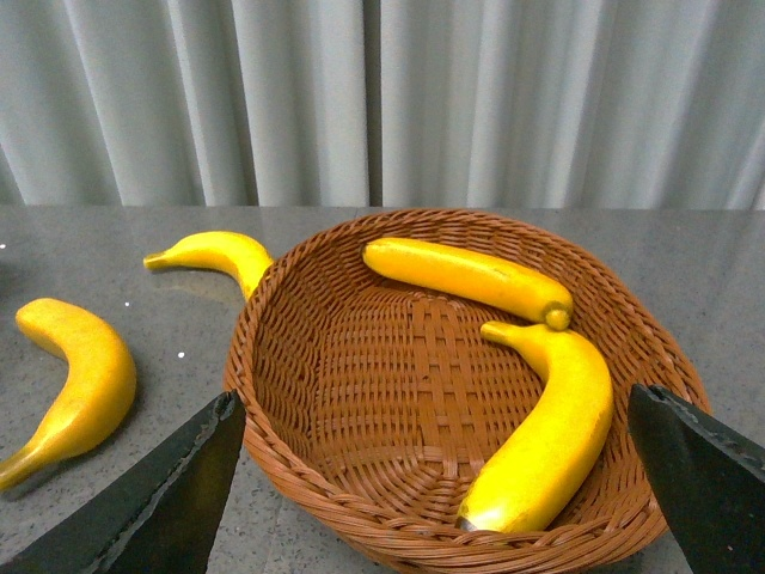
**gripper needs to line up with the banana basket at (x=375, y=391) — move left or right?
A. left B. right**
A. left

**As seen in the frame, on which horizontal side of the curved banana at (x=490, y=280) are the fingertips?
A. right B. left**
B. left

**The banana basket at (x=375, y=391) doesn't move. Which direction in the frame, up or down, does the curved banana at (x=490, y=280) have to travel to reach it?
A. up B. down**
B. down

